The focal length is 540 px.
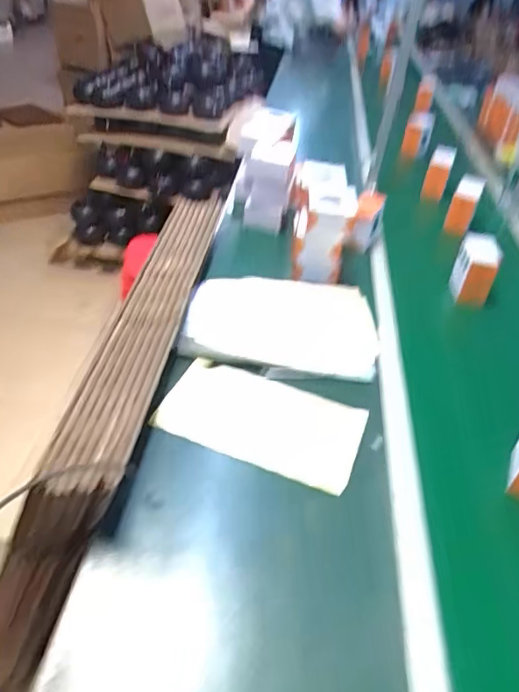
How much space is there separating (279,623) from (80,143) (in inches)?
77.44

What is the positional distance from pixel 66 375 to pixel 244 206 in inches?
41.63

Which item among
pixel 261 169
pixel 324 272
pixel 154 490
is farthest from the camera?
pixel 261 169

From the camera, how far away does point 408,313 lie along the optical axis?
127.3 cm

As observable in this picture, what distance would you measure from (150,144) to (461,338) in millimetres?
1401

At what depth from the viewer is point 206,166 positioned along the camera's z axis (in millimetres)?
2097

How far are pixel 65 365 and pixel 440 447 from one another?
58.38 inches

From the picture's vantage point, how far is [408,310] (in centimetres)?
128.2

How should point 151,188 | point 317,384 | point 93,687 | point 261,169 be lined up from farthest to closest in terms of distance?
point 151,188, point 261,169, point 317,384, point 93,687

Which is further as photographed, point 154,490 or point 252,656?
point 154,490

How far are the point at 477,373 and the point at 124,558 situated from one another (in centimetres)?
74.4

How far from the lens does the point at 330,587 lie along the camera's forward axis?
0.687m

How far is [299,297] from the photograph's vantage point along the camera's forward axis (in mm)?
1098

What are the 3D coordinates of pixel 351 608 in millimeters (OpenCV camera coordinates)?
(114, 326, 673)

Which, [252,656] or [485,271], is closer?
[252,656]

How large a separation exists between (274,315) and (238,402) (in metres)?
0.283

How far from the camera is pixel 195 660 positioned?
664mm

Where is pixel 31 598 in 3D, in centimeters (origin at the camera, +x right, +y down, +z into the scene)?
(-29.6, 32.9, 70.4)

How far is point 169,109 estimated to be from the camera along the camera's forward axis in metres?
1.907

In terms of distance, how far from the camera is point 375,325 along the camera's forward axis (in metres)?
1.105

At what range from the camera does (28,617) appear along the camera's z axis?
69.9 centimetres

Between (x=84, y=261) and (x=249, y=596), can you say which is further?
(x=84, y=261)

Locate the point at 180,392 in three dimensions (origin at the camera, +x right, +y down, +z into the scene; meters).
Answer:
(-0.129, 0.076, 0.883)
